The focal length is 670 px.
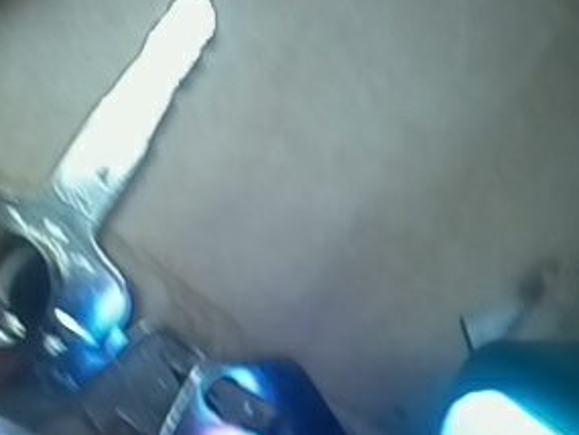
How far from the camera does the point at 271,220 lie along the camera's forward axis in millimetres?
95

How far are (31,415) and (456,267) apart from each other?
0.205ft

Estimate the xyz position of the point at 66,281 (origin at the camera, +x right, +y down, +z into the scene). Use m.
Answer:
(-0.031, 0.009, 0.091)

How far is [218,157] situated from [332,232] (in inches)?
0.74

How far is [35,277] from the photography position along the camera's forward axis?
9.1 cm

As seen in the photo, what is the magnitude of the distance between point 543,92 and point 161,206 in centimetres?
5.5

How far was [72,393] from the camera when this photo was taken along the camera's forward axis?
92mm

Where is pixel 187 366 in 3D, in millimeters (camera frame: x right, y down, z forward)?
(-14, 21, 93)

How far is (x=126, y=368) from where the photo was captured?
3.65 inches

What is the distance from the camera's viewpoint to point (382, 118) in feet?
0.316

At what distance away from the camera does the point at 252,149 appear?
0.095m

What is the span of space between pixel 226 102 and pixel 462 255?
0.039 m

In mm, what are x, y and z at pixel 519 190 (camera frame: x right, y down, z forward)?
(31, -4, 98)

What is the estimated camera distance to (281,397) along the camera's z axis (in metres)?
0.094

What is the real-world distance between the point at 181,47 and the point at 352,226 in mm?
35

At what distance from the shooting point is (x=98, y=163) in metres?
0.093

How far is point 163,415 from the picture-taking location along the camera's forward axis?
92mm

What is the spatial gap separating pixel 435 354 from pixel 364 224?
0.020 m
